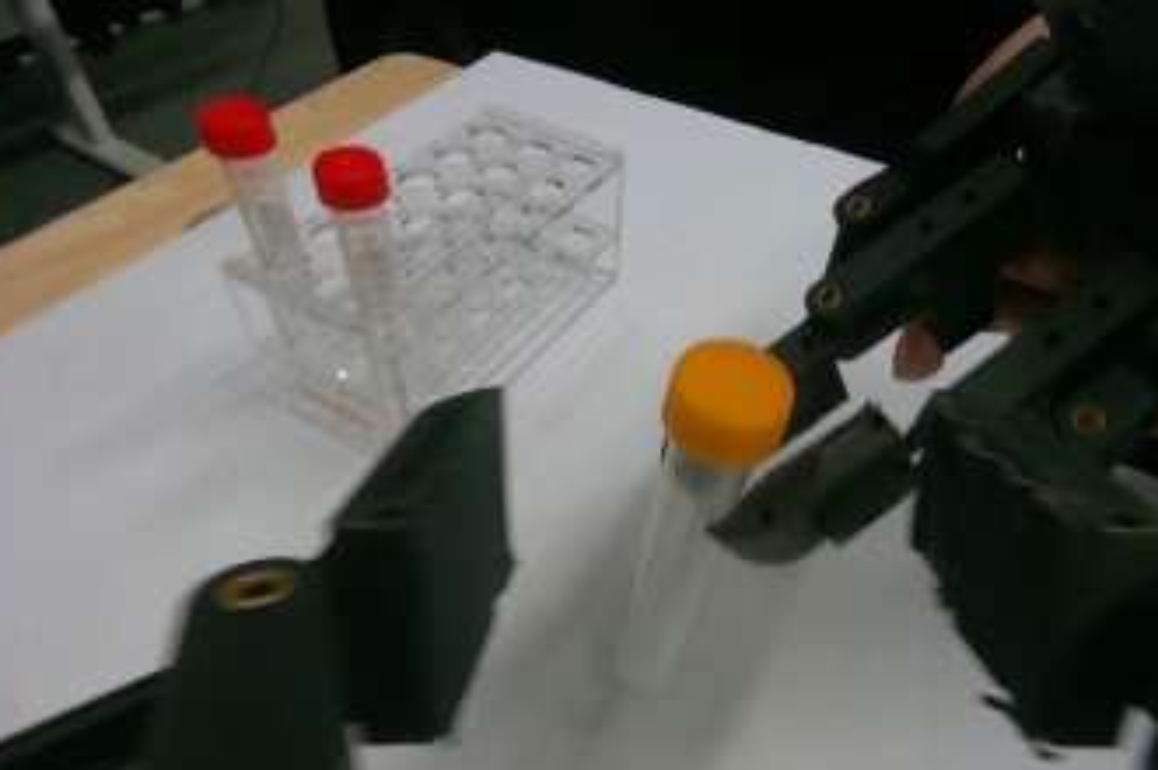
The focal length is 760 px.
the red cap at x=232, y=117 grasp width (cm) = 1.9
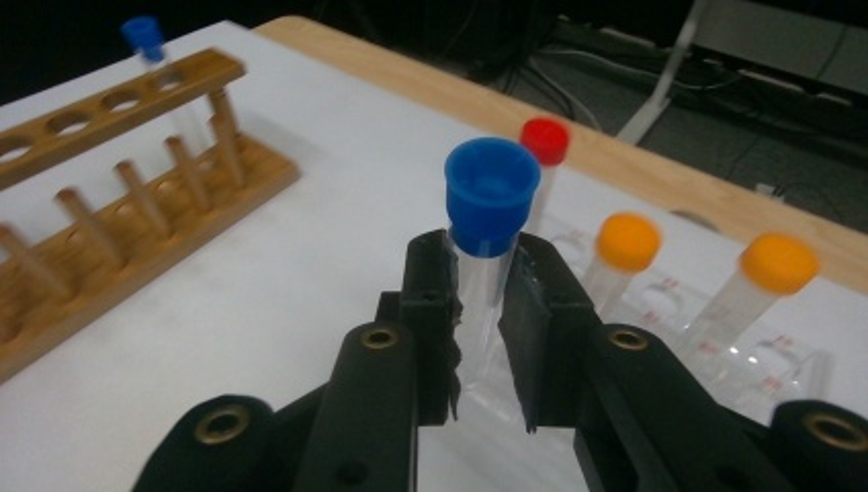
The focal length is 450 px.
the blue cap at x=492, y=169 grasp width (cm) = 1.2
